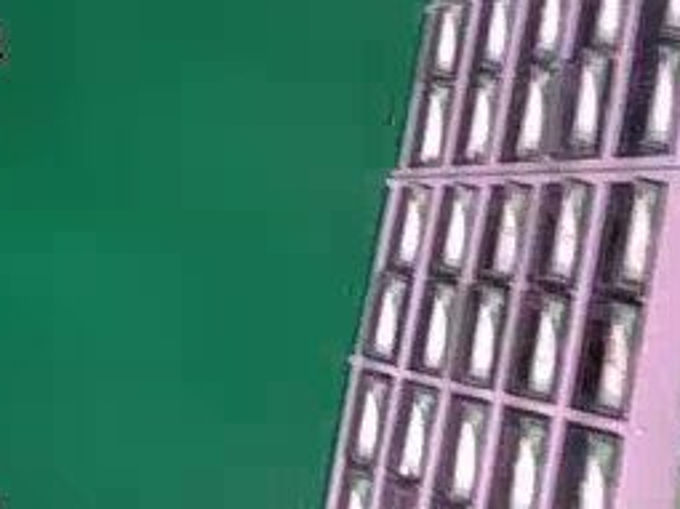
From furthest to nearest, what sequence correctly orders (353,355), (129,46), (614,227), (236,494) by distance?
(353,355) → (236,494) → (614,227) → (129,46)

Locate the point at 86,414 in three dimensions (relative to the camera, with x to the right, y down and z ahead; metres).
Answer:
(-0.165, 0.104, 0.355)

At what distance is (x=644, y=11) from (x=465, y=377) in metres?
0.28

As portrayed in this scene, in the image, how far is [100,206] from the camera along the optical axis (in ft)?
1.16

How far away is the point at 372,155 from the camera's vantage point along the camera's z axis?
0.51m

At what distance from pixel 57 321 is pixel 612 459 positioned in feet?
1.15

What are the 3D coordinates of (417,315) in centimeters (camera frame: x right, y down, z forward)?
(6.1, 5.0, 47.1)

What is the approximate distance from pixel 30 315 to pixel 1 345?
0.02 meters

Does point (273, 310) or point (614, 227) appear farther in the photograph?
point (273, 310)

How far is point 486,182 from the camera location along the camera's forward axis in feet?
1.53

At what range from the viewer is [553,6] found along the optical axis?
46.7cm

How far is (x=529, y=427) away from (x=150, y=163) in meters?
0.31

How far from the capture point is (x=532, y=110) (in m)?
0.46

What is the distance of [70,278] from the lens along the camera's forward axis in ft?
1.13

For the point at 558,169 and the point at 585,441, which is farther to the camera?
the point at 558,169

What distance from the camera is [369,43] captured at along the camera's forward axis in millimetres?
496

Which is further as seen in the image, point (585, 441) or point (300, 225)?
point (300, 225)

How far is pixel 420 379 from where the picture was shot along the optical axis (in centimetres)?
45.5

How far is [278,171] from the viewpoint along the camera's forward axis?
1.442ft

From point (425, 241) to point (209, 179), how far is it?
0.19 meters

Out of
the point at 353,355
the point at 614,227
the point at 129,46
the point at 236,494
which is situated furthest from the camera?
the point at 353,355

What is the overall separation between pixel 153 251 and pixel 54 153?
8.8cm

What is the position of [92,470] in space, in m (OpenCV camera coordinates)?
(-0.164, 0.143, 0.359)
